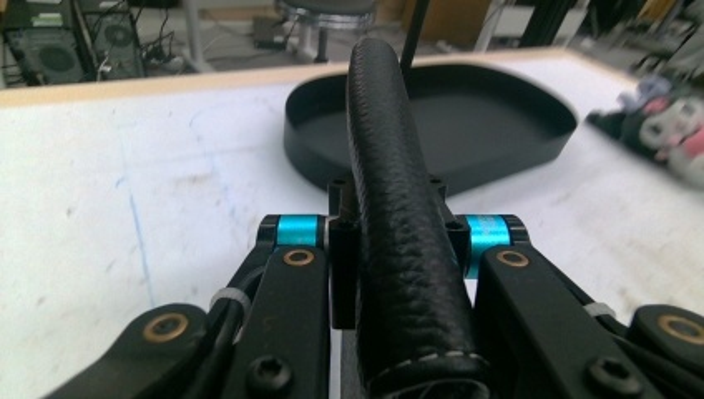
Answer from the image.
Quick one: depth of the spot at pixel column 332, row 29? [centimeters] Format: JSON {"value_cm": 105.8}
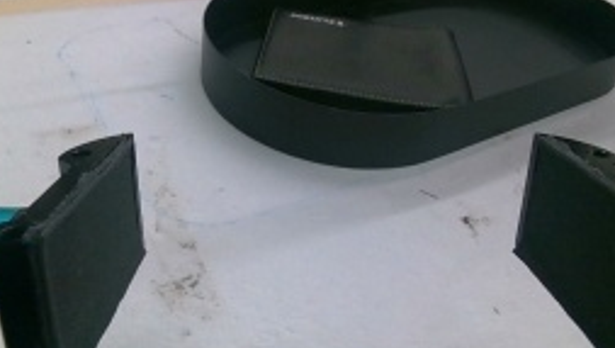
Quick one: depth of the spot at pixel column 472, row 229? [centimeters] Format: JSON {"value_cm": 22.3}
